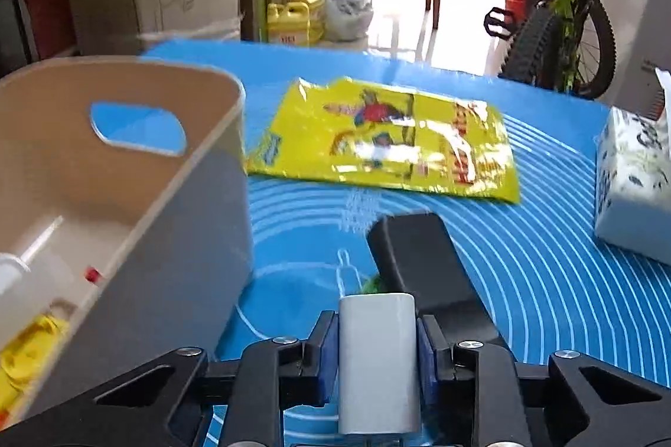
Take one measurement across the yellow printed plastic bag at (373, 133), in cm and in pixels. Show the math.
Physical size ≈ 20.8 cm
Endpoints: (271, 122), (511, 149)
Size in the image = √((511 - 271)² + (149 - 122)²) = 242 px
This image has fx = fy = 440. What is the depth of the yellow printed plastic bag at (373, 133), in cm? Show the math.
Depth = focal length × physical size / size in the image = 440 × 20.8 / 242 = 37.8 cm
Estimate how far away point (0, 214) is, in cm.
22.4
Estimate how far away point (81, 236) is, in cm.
26.7
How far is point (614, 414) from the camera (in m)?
0.062
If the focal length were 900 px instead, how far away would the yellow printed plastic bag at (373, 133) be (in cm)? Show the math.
Depth = focal length × physical size / size in the image = 900 × 20.8 / 242 = 77.4 cm
